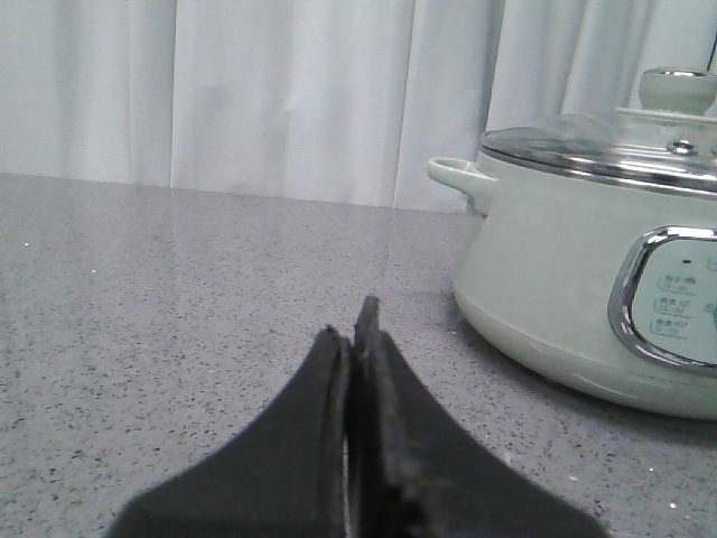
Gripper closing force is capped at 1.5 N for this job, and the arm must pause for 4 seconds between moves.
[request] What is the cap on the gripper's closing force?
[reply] 1.5 N
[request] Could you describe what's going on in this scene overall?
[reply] A pale, rounded cooking vessel with a lid sits on a speckled grey surface, with a whitish backdrop behind it. The dark tips of a gripper reach in from the bottom of the view, and the rest of the surface looks empty.
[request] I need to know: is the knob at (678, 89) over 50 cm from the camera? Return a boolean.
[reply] False
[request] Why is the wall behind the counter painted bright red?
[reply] The backdrop isn't red; it is a whitish surface with vertical folds or ridges.
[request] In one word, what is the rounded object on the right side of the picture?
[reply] Pot
